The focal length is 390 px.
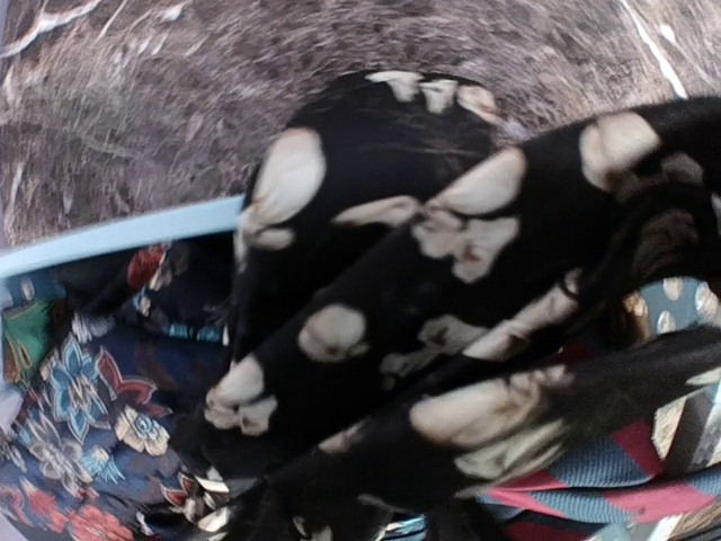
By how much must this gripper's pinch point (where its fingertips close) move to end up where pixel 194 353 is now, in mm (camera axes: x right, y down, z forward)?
(-44, -33, 3)

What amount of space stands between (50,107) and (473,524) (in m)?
0.236

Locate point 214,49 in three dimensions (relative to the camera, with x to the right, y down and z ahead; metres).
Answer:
(-0.056, -0.091, 0.134)

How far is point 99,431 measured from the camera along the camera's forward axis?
0.358 ft

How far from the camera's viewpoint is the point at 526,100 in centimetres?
13.1

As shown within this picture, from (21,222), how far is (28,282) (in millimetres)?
53

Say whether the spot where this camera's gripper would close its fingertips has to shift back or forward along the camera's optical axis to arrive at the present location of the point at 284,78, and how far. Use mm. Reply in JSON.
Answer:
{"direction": "forward", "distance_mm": 44}

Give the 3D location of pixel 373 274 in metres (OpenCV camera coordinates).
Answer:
(0.003, 0.000, 0.053)

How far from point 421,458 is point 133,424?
0.352ft

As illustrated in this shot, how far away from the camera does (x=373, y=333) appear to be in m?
0.056

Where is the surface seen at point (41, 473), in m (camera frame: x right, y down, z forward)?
(-0.129, 0.084, 0.109)

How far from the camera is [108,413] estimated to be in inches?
4.29

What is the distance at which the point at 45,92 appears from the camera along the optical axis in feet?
0.468

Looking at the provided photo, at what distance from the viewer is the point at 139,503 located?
0.119m

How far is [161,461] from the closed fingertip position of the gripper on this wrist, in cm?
7.2

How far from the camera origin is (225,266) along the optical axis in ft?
0.289

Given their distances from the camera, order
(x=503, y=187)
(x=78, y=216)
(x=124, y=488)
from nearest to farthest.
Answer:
(x=503, y=187) → (x=124, y=488) → (x=78, y=216)

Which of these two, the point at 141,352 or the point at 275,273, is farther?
the point at 141,352

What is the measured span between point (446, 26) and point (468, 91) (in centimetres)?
8.2

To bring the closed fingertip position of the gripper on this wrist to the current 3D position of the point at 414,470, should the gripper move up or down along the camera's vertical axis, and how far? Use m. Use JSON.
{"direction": "up", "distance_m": 0.025}

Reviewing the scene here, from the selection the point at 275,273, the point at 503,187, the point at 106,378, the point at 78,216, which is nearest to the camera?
the point at 503,187

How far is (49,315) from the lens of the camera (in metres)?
0.133

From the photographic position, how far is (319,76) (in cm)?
13.5

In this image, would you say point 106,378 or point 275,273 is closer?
point 275,273

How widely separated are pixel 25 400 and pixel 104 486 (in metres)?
0.048

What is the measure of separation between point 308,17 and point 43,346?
0.176 metres

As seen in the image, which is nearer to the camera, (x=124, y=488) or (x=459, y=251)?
(x=459, y=251)
